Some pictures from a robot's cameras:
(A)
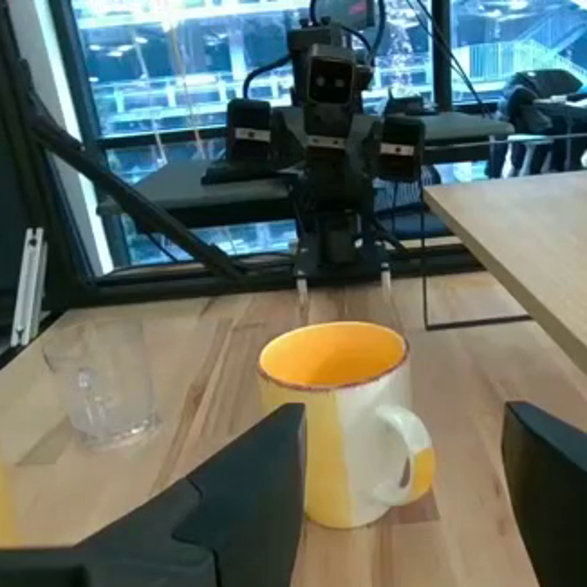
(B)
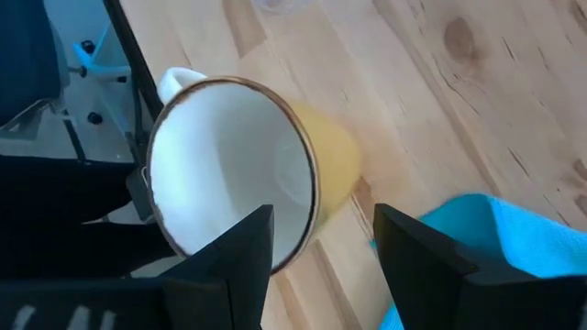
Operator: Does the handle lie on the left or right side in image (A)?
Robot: right
